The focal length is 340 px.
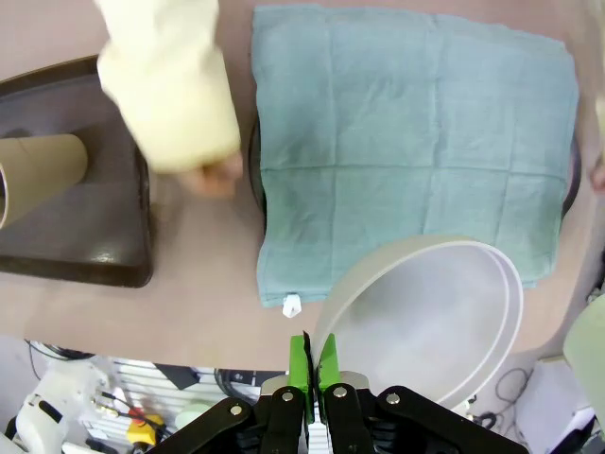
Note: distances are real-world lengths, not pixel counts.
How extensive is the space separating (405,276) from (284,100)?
24.2 cm

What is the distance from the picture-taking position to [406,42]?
0.308m

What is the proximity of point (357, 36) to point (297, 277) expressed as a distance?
0.899 ft

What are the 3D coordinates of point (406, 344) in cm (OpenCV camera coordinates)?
(5.7, 6.0, 17.2)

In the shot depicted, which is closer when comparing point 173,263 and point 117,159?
point 117,159

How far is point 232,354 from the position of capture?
468 millimetres

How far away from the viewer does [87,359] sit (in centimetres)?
63.5

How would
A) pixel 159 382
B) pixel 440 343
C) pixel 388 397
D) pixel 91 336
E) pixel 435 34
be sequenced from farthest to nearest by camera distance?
pixel 159 382, pixel 91 336, pixel 435 34, pixel 440 343, pixel 388 397

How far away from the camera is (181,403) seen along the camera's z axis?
702 mm

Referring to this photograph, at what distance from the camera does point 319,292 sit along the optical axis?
0.416 metres

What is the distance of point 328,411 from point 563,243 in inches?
19.89

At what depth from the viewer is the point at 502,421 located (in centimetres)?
182.1

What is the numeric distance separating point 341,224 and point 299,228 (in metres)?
0.049

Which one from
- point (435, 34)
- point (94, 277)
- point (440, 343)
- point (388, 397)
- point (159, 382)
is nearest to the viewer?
point (388, 397)

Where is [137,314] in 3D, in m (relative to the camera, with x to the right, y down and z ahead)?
(-0.235, 0.118, 0.447)

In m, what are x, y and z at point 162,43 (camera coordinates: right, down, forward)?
(-0.090, -0.123, 0.187)

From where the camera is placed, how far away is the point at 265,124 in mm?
334

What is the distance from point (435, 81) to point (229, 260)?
12.61 inches

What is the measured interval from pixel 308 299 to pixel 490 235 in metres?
0.249

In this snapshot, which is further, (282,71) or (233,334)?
(233,334)

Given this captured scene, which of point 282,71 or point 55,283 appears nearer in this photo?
point 282,71

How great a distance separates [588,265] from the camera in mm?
1454

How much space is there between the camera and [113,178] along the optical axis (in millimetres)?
373
